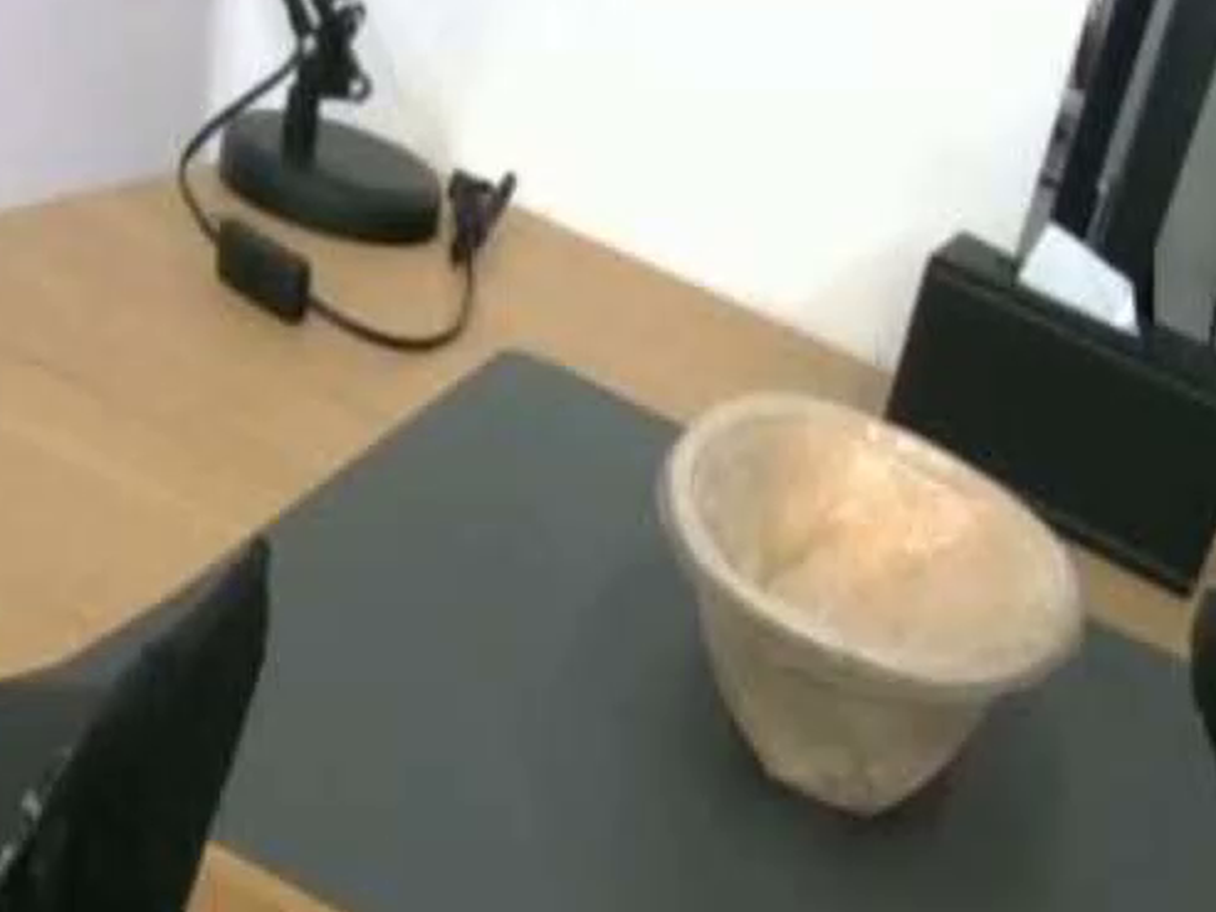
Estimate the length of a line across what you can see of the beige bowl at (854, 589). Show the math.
Real size ≈ 13.9 cm
Edge pixels: (700, 418), (975, 723)
Size in pixels = √((975 − 700)² + (723 − 418)²) = 411 px
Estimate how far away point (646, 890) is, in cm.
37.7
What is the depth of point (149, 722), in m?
0.105
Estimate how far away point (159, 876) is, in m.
0.108
